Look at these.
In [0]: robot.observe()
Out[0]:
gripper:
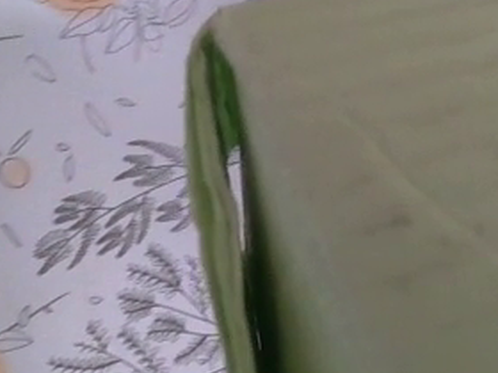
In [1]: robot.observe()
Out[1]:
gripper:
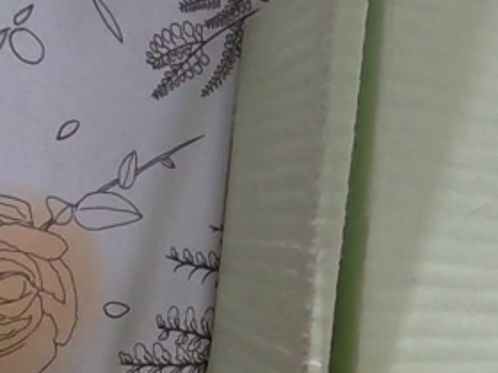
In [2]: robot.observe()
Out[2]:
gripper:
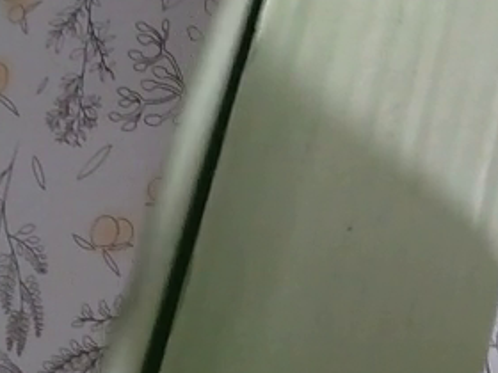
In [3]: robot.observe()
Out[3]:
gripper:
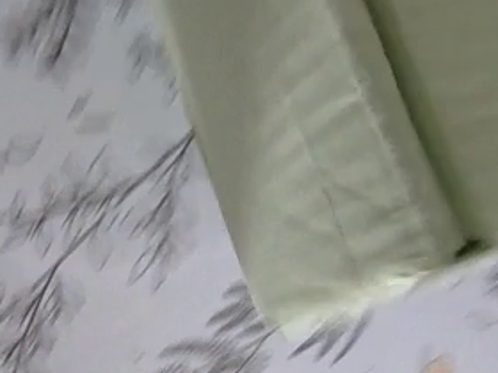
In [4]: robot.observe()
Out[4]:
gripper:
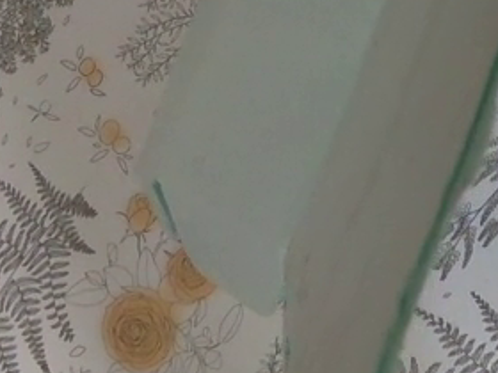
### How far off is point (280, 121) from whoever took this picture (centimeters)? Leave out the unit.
27.4

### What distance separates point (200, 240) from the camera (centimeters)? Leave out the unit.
32.6

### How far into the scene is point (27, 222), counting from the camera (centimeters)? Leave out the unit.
36.6

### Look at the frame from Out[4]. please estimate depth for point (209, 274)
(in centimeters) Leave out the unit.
32.7

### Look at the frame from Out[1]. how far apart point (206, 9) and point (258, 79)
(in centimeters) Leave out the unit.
1.6

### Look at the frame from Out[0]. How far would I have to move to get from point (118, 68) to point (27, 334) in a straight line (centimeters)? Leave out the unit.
9.3

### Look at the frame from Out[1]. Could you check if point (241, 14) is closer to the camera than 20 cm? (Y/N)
Y

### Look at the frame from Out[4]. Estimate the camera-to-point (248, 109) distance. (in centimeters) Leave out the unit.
27.3

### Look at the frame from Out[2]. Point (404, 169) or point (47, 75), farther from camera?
point (47, 75)

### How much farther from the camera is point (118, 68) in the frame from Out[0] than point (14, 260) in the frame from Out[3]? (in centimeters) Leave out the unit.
11.5

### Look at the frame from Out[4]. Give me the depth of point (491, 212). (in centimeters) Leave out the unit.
28.4

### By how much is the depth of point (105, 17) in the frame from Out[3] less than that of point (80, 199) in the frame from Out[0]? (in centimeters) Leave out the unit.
9.8

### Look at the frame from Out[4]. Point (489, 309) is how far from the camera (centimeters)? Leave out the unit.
28.1

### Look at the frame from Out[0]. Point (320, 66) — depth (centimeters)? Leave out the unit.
5.9

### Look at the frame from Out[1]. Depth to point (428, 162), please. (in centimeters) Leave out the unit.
10.3

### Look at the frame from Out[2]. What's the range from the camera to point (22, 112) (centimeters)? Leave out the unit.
22.2

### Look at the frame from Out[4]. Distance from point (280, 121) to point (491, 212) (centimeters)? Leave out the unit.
9.6

